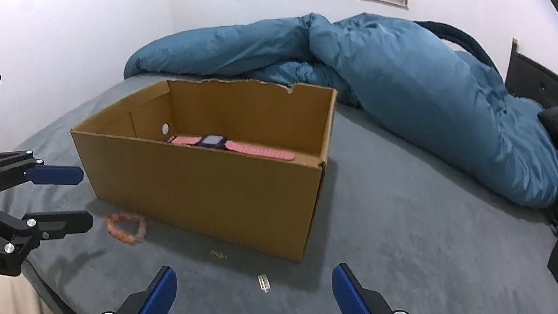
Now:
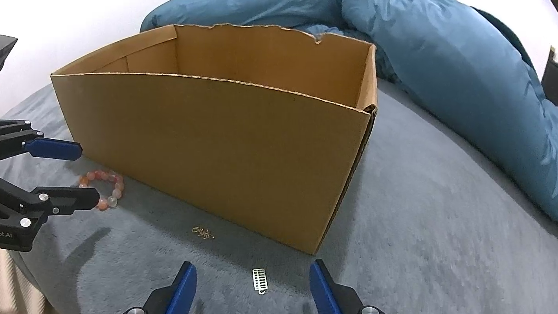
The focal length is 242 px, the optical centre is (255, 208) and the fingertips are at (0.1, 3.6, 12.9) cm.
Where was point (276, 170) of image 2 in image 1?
[265, 207]
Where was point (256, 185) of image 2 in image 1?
[253, 217]
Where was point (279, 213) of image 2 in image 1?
[271, 235]
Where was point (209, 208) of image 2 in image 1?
[220, 237]
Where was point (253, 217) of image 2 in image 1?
[254, 239]
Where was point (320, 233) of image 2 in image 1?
[301, 247]
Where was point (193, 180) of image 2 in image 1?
[208, 217]
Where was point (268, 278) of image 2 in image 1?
[270, 280]
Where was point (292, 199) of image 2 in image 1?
[278, 225]
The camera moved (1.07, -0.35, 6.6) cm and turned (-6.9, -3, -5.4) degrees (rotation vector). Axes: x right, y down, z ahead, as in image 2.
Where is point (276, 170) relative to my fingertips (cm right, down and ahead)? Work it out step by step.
Same point in image 1: (265, 207)
Lens distortion: small
Without the rotation = (265, 207) rotated by (6.9, 3, 5.4) degrees = (279, 179)
Shift in y = 179 - 170 = 9 px, too small to triangulate
Estimated depth: about 12.0 cm
Right of the camera = (x - centre x) * depth / focal length = (276 - 255) * 12.0 / 242 = 1.0 cm
Down from the camera = (y - centre y) * depth / focal length = (170 - 208) * 12.0 / 242 = -1.9 cm
From the fingertips = (right, down, depth) - fingertips = (1.0, -1.9, 12.0) - (0.1, 3.6, 12.9) = (0.9, -5.5, -0.9) cm
Between the fingers? no
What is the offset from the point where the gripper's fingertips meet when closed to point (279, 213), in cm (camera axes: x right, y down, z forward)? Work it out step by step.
Same point in image 1: (271, 235)
Lens distortion: small
Without the rotation = (271, 235) rotated by (6.9, 3, 5.4) degrees = (282, 208)
Shift in y = 208 - 213 = -5 px, too small to triangulate
Estimated depth: about 14.4 cm
Right of the camera = (x - centre x) * depth / focal length = (279 - 255) * 14.4 / 242 = 1.4 cm
Down from the camera = (y - centre y) * depth / focal length = (213 - 208) * 14.4 / 242 = 0.3 cm
From the fingertips = (right, down, depth) - fingertips = (1.4, 0.3, 14.4) - (0.1, 3.6, 12.9) = (1.3, -3.3, 1.5) cm
Between the fingers? no
